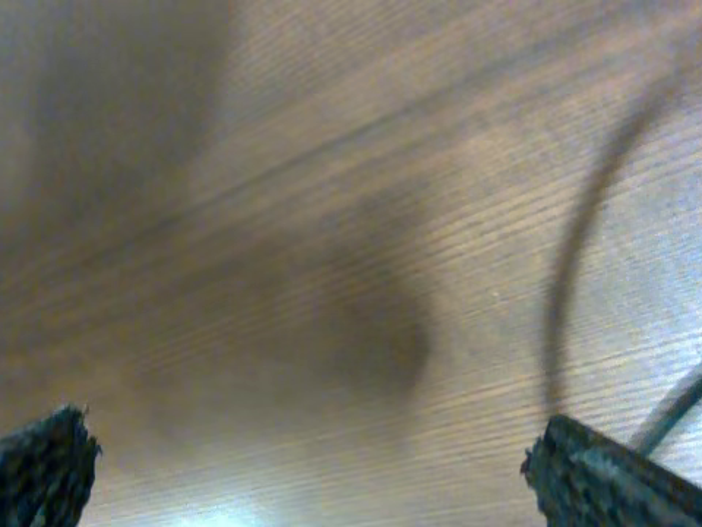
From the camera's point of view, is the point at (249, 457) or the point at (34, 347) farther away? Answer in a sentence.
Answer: I think the point at (34, 347).
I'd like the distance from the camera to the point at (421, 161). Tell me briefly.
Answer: About 139 millimeters.
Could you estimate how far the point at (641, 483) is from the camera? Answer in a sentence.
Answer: That's 70 millimeters.
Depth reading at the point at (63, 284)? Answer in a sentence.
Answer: I'd estimate 187 millimeters.
